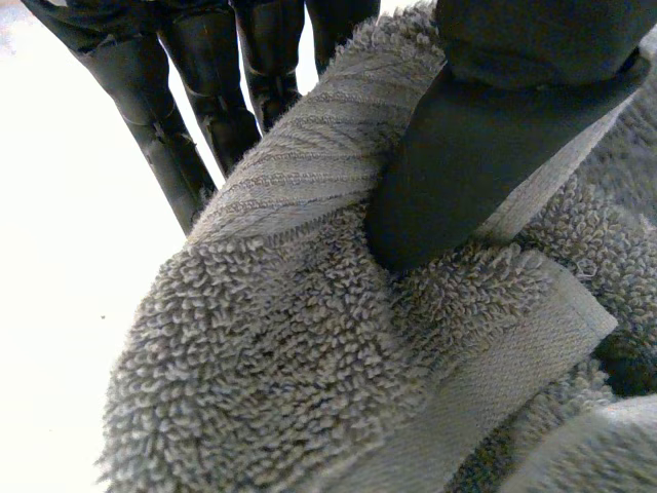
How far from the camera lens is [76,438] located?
1.885 ft

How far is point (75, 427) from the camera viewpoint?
0.580 m
